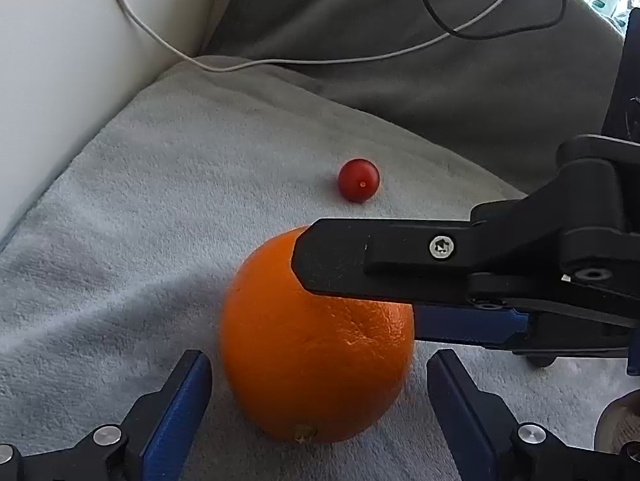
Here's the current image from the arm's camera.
- If both were the same real size, which would look smaller in the photo: the cherry tomato at <358, 177> or the large orange at <315, 366>? Answer in JSON.
- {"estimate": "the cherry tomato"}
- Relative to the large orange at <315, 366>, does the cherry tomato at <358, 177> belong to the foreground or the background of the shot? Answer in JSON.
- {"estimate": "the background"}
